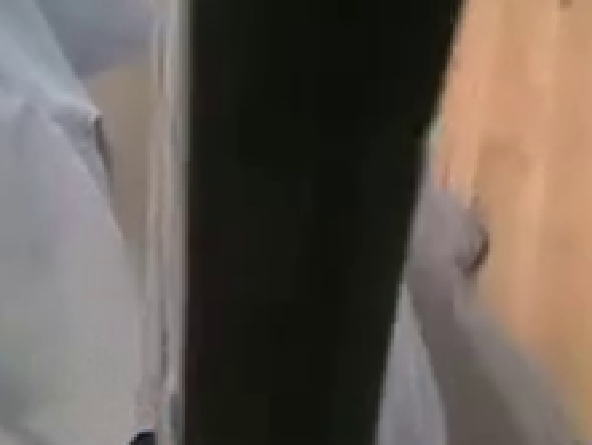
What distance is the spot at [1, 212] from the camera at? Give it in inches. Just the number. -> 20.3
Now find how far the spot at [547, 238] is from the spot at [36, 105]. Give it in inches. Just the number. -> 13.5
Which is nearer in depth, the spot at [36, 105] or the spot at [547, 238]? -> spot at [36, 105]
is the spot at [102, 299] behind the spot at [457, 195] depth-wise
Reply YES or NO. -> NO
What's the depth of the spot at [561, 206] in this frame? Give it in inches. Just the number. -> 26.0
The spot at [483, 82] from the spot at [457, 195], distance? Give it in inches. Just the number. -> 4.2
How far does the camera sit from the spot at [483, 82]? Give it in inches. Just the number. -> 29.1
